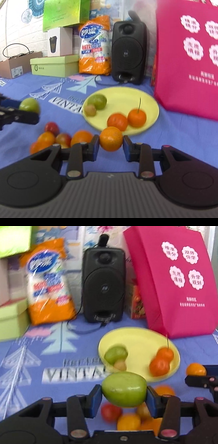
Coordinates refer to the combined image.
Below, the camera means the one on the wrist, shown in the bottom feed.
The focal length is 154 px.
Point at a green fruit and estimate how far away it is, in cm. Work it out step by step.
Position in the image: (124, 389)
Opposite edges: (124, 370), (124, 408)
Apparent span = 408 - 370 = 38 px
Real span ≈ 3.5 cm
Distance = focal length · real span / apparent span = 154 · 3.5 / 38 = 14.2 cm
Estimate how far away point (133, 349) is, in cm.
37.2
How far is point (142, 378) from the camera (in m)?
0.143
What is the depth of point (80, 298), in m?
0.525
